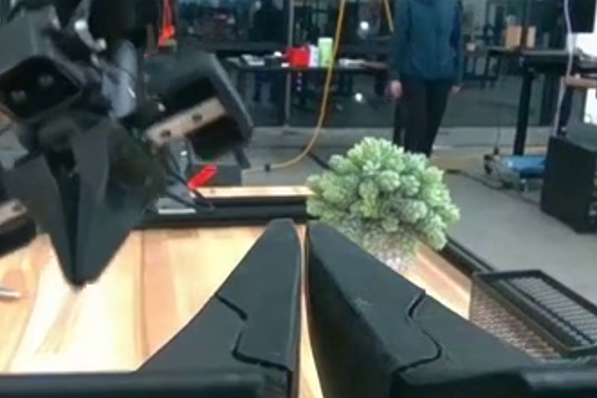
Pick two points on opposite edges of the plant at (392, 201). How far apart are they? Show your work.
Real size ≈ 13.7 cm
Endpoints: (329, 162), (444, 234)
Apparent size = √((444 − 329)² + (234 − 162)²) = 136 px
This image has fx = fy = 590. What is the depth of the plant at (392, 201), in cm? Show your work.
Distance = focal length × real size ÷ apparent size = 590 × 13.7 ÷ 136 = 59.4 cm
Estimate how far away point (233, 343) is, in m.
0.06
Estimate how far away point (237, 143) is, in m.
0.34
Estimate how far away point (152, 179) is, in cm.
33.4
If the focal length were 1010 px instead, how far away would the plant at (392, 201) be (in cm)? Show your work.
Distance = focal length × real size ÷ apparent size = 1010 × 13.7 ÷ 136 = 101.7 cm
